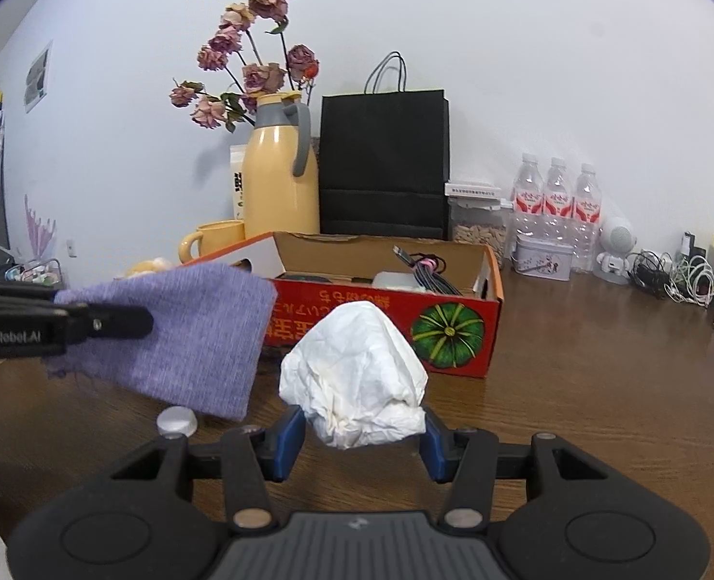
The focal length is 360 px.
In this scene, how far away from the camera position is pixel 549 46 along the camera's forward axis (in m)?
0.55

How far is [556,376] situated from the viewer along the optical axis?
281mm

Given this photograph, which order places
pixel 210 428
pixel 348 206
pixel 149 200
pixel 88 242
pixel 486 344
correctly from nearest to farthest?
pixel 210 428 < pixel 486 344 < pixel 348 206 < pixel 149 200 < pixel 88 242

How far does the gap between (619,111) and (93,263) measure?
1831mm

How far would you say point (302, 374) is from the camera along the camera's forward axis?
139mm

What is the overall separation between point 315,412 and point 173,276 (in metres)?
0.13

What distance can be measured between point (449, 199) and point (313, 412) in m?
0.55

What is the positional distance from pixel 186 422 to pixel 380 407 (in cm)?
16.0

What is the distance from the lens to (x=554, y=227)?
0.62 metres

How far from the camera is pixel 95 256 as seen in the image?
4.017 feet

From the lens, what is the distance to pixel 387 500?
0.17m

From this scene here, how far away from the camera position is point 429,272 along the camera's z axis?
1.283ft

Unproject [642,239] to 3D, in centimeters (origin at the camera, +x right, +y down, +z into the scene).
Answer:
(61.9, -13.0, 59.6)

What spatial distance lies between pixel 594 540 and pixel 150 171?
4.149 feet

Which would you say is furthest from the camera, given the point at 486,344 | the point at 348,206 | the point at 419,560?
the point at 348,206

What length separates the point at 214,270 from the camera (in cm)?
21.2

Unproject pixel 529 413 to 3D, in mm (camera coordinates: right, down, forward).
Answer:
(130, 90, 236)

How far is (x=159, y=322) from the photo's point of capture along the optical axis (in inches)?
7.35

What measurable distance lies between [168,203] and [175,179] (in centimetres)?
8.2

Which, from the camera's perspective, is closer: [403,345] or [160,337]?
[403,345]

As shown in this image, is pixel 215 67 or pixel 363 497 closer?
pixel 363 497

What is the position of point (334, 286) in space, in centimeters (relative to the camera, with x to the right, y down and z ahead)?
(-1.9, -0.3, 29.2)
